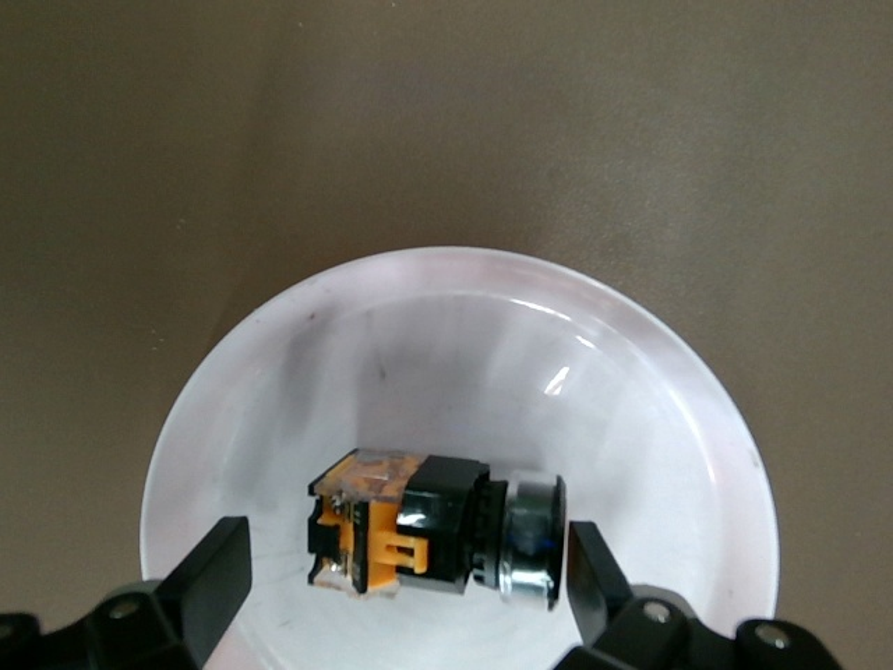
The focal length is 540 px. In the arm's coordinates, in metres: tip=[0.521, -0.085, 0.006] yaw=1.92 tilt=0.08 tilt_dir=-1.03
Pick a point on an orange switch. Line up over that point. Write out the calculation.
Orange switch: pixel (426, 536)
Going straight down, the gripper lands at: (414, 533)
Error right in the image ~ 0.006 m
Error up in the image ~ 0.012 m
Image right, in the arm's axes = (cos(yaw), sin(yaw)) = (cos(1.92), sin(1.92)) = (-0.342, 0.940)
Image up, in the arm's axes = (-sin(yaw), cos(yaw)) = (-0.940, -0.342)
Move = error right * image right + error up * image up = 0.006 * (-0.342, 0.940) + 0.012 * (-0.940, -0.342) = (-0.013, 0.002) m
New position = tip + move = (0.521, -0.085) + (-0.013, 0.002) = (0.508, -0.083) m
Distance to move = sqrt((-0.013)**2 + 0.002**2) = 0.013 m
Already lined up (within 0.02 m)? 0.013 < 0.02, so yes
